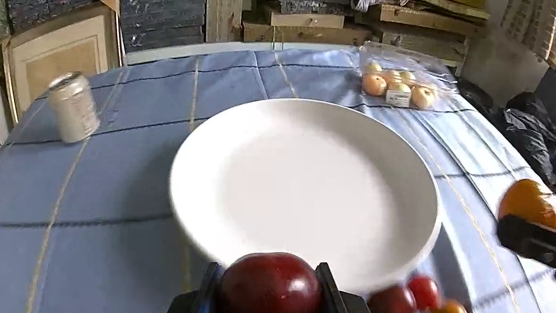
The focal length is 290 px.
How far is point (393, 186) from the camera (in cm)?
29.6
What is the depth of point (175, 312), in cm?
8.5
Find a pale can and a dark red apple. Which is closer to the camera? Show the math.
Pale can: at (73, 108), depth ≈ 31.2 cm
Dark red apple: at (269, 298), depth ≈ 9.2 cm
Comparison: 9.2 < 31.2
Answer: dark red apple
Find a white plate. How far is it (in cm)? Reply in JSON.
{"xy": [302, 182], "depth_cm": 30.0}
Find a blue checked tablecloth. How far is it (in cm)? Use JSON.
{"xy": [70, 253], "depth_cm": 23.0}
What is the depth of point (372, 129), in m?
0.34
